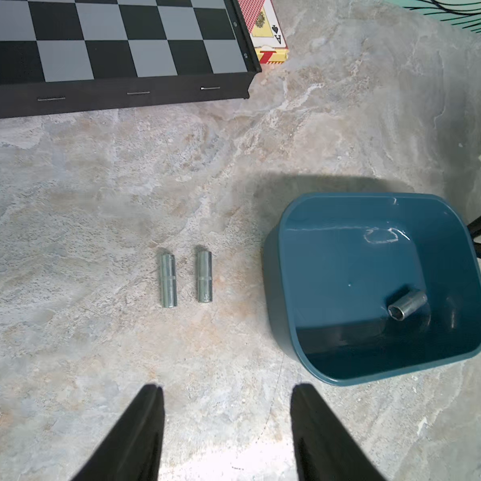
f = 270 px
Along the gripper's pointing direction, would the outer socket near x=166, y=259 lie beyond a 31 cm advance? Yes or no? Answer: No
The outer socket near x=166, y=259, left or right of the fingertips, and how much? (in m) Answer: Left 0.059 m
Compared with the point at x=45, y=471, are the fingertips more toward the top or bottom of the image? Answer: Top
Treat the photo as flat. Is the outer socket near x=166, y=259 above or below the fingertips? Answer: Above
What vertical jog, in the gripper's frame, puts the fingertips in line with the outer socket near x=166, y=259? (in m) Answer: Down 0.042 m
